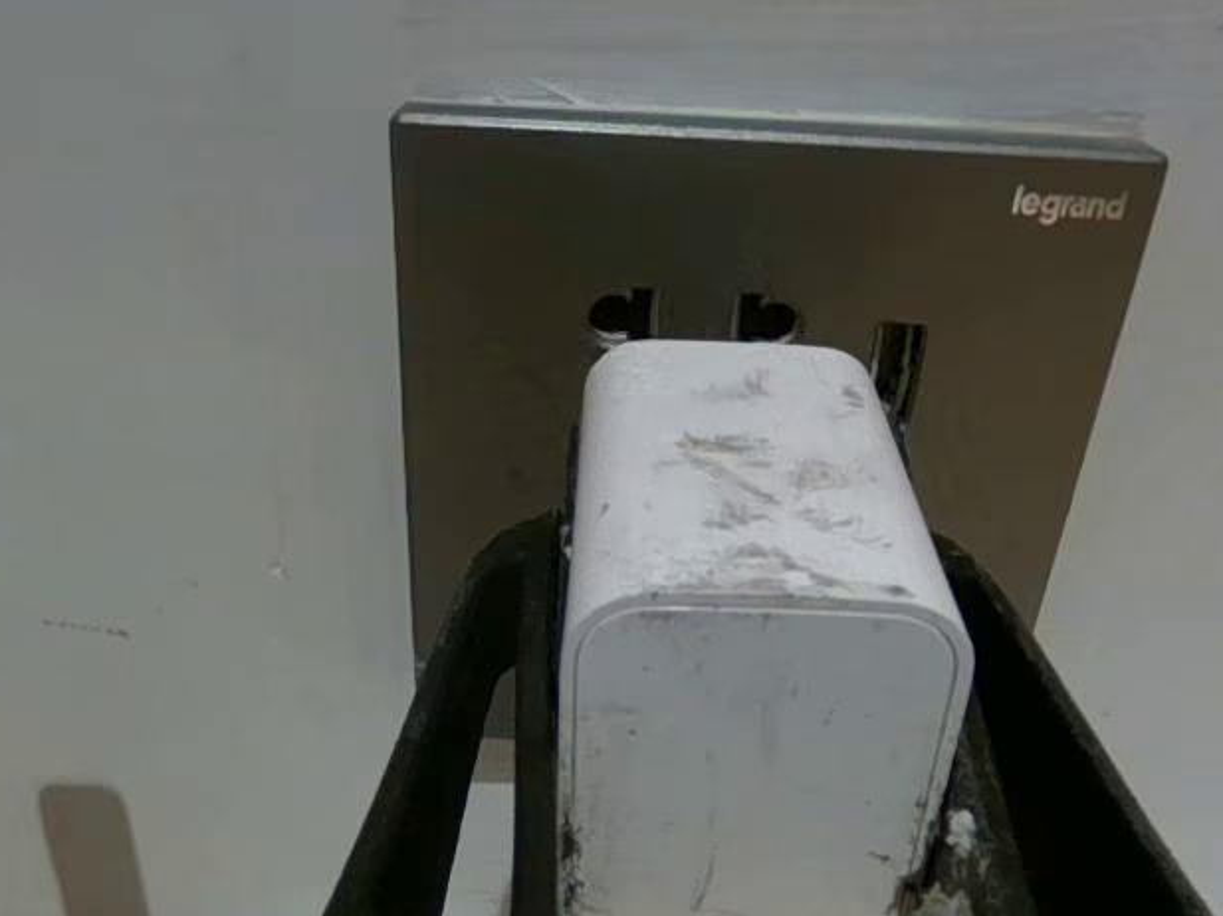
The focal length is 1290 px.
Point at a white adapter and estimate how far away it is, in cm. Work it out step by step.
Location: (762, 683)
Edges: (560, 723), (961, 730)
Size in the image = sqrt((961 - 560)^2 + (730 - 723)^2) = 401 px
Real size: about 3.1 cm
Distance from the camera = focal length * real size / size in the image = 1290 * 3.1 / 401 = 10.0 cm
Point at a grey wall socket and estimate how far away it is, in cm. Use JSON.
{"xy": [512, 286], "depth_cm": 15.1}
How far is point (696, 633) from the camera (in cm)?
9.3
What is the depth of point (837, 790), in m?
0.10
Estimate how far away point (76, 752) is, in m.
0.20
